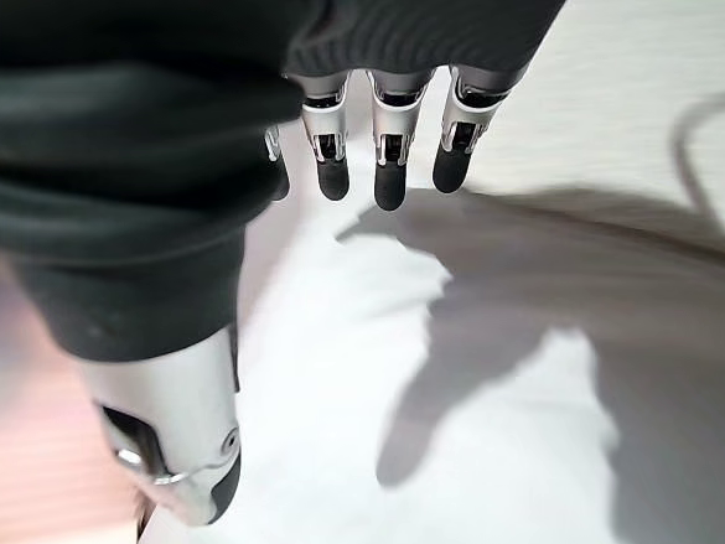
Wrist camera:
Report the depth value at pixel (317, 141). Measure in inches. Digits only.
6.7
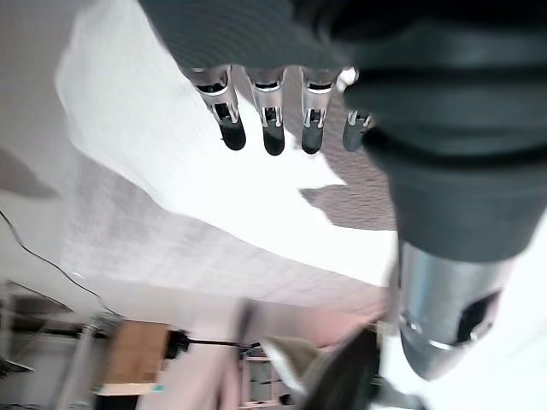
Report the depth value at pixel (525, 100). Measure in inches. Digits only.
1.9
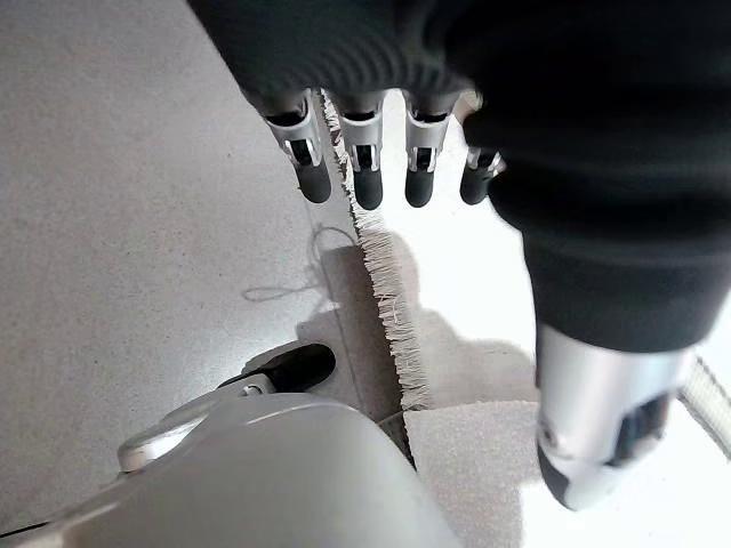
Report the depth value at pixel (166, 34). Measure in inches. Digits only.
24.9
